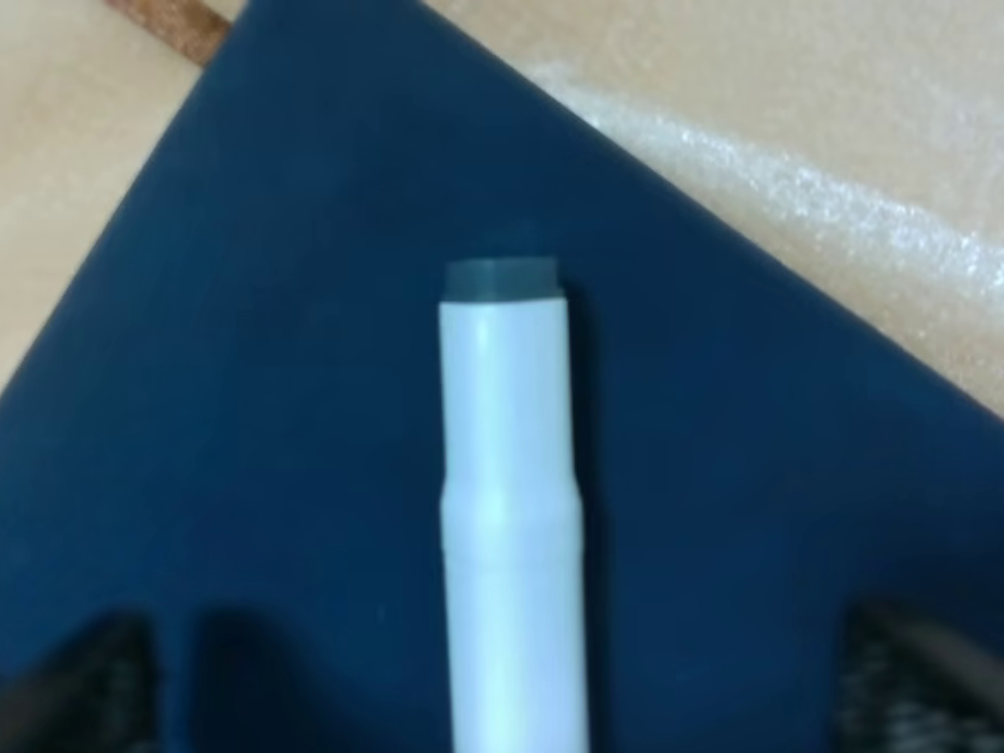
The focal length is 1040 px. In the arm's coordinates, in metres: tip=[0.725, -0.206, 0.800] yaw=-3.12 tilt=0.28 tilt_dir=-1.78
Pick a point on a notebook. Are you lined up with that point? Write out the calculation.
Notebook: at (253, 428)
Spot straight below the gripper: (467, 626)
Error right in the image ≈ -0.029 m
Error up in the image ≈ 0.024 m
Image right, in the arm's axes = (cos(yaw), sin(yaw)) = (cos(-3.12), sin(-3.12)) = (-1.000, -0.022)
Image up, in the arm's axes = (-sin(yaw), cos(yaw)) = (0.022, -1.000)
Move = error right × image right + error up × image up = -0.029 × (-1.000, -0.022) + 0.024 × (0.022, -1.000) = (0.030, -0.023) m
Goal = tip + move = (0.725, -0.206) + (0.030, -0.023) = (0.755, -0.229) m
Distance to move = √(0.030² + (-0.023)²) = 0.038 m
Lined up (within 0.02 m)? 0.038 ≥ 0.02, so no
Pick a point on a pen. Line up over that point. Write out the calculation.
Pen: at (507, 548)
Spot straight below the gripper: (467, 626)
Error right in the image ≈ 0.005 m
Error up in the image ≈ 0.010 m
Image right, in the arm's axes = (cos(yaw), sin(yaw)) = (cos(-3.12), sin(-3.12)) = (-1.000, -0.022)
Image up, in the arm's axes = (-sin(yaw), cos(yaw)) = (0.022, -1.000)
Move = error right × image right + error up × image up = 0.005 × (-1.000, -0.022) + 0.010 × (0.022, -1.000) = (-0.005, -0.010) m
Goal = tip + move = (0.725, -0.206) + (-0.005, -0.010) = (0.720, -0.216) m
Distance to move = √((-0.005)² + (-0.010)²) = 0.011 m
Lined up to begin with (within 0.02 m)? 0.011 < 0.02, so yes
